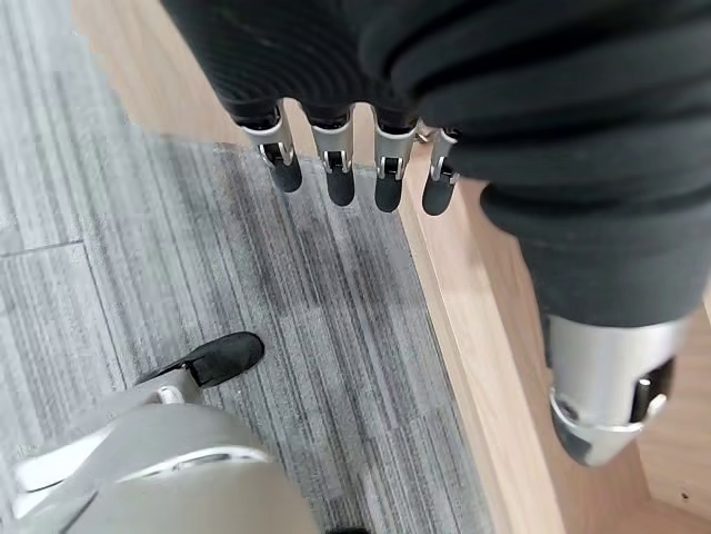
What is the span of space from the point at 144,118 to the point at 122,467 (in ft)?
1.649

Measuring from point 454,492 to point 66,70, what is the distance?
945mm

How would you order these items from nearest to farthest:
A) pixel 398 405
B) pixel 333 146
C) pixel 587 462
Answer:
pixel 587 462 < pixel 333 146 < pixel 398 405

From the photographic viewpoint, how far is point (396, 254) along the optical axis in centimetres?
66.2

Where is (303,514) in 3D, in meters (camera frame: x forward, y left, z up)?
(0.156, 0.026, -0.102)

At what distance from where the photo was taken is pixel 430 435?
0.648 m

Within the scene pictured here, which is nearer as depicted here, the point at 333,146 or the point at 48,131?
the point at 333,146

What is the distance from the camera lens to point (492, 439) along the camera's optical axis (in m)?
0.619

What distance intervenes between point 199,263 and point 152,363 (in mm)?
162

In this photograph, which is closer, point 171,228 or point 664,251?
point 664,251

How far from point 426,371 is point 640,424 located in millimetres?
608

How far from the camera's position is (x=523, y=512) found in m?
0.618

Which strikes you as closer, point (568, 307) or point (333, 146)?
point (568, 307)

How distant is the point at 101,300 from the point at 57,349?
0.084m

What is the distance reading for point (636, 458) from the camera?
2.298 ft

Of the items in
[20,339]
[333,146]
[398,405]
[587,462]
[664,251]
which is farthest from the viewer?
[398,405]

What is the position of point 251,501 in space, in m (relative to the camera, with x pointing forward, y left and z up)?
(0.136, 0.044, -0.084)

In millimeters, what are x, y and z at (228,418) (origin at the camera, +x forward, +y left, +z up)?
(198, 76, -75)

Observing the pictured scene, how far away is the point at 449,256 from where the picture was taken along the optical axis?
24.94 inches

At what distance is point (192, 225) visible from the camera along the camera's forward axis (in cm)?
55.2

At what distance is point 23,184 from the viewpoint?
1.601 feet

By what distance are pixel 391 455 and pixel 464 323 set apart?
26.9 cm

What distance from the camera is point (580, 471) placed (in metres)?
0.656
